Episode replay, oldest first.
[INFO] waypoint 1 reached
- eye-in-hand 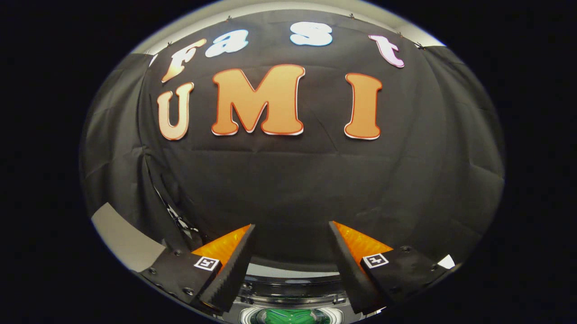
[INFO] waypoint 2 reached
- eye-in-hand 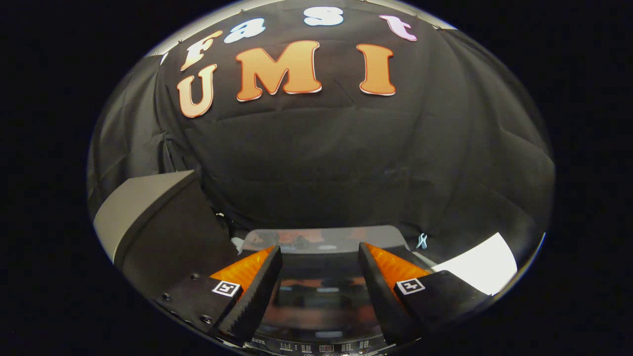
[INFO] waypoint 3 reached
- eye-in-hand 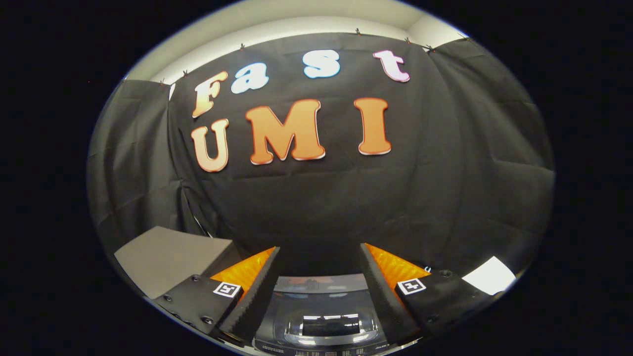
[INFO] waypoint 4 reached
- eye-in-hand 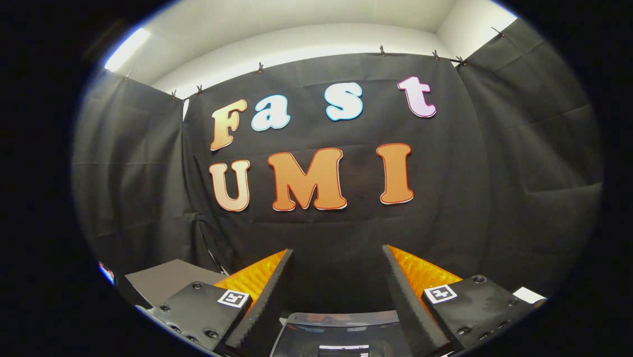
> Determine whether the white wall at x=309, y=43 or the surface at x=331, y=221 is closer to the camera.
the surface at x=331, y=221
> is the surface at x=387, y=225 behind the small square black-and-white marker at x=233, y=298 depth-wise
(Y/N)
Y
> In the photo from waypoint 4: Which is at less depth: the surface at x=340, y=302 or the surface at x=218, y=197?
the surface at x=340, y=302
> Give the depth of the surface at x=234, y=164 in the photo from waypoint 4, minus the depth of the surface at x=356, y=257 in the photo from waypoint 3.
15.6 centimetres
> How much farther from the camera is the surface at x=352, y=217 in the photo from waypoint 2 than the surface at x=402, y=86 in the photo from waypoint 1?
46.5 centimetres
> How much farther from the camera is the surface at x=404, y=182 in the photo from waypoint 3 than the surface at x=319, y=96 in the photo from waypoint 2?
17.3 centimetres
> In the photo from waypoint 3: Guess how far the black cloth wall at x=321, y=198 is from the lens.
roughly 79.2 centimetres
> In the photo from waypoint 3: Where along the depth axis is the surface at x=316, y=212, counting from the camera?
roughly 81.2 centimetres
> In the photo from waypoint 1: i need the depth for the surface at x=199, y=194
roughly 69.0 centimetres
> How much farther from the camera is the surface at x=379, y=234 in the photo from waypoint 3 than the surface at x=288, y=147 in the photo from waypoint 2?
12.7 centimetres
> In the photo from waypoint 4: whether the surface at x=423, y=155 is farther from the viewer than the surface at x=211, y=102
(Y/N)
N
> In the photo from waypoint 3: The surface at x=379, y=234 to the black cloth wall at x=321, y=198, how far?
roughly 40.3 centimetres
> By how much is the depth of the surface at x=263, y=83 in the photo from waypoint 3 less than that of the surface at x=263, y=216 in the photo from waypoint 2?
28.0 centimetres
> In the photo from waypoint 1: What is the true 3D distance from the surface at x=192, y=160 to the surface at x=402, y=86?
roughly 109.5 centimetres
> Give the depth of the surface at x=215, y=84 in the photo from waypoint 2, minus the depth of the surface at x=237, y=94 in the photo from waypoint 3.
-18.9 centimetres
